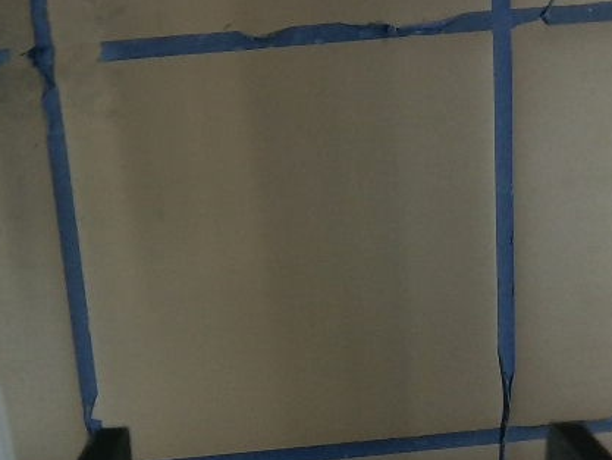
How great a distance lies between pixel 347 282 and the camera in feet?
1.250

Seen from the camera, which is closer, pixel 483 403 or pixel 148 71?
pixel 148 71

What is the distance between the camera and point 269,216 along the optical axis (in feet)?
1.211

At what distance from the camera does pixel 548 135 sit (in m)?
0.368

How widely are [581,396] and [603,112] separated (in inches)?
6.52

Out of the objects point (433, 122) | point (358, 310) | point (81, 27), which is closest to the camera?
point (81, 27)

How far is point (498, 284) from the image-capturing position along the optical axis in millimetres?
387

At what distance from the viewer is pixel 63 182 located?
357 mm

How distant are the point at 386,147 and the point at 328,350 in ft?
0.392

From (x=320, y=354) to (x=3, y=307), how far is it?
0.178 meters

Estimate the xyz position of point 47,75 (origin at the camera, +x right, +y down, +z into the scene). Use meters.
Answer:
(-0.133, -0.080, 0.343)

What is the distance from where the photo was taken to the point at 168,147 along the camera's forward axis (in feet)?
1.169

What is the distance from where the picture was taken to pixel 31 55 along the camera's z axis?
0.340 metres

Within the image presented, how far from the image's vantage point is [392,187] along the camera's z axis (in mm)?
369

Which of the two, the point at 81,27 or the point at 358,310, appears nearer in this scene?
the point at 81,27

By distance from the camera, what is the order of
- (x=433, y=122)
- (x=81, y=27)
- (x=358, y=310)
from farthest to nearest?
(x=358, y=310)
(x=433, y=122)
(x=81, y=27)

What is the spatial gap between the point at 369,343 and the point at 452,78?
15.4 cm

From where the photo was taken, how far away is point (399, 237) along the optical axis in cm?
37.6

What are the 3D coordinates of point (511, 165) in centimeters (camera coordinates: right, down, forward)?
(11.2, -3.5, 37.0)

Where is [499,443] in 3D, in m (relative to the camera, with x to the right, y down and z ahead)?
(0.115, 0.126, 0.412)

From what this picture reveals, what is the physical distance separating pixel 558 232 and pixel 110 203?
246 mm

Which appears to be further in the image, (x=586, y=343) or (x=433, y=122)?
(x=586, y=343)

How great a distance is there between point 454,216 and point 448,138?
43mm
